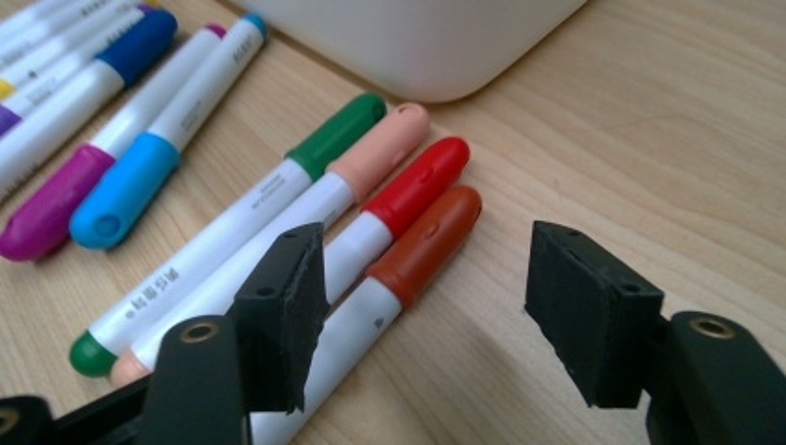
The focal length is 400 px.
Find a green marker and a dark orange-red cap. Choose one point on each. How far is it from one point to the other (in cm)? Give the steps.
Green marker: pixel (143, 306), depth: about 11.8 cm
Dark orange-red cap: pixel (405, 269), depth: about 12.0 cm
Difference in the image plane: about 7.8 cm
Depth difference = 12.0 - 11.8 = 0.2 cm
Distance = sqrt(difference in the image plane^2 + depth difference^2) = sqrt(7.8^2 + 0.2^2) = 7.8 cm
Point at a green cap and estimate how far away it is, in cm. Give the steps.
Pixel: (336, 134)
Edge pixels: (327, 121), (350, 145)
Size in the image = sqrt((350 - 327)^2 + (145 - 121)^2) = 33 px
True size: about 1.3 cm
Distance from the camera = focal length * true size / size in the image = 400 * 1.3 / 33 = 15.8 cm
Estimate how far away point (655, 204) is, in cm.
14.5
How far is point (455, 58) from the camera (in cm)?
14.9
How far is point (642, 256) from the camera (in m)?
0.14
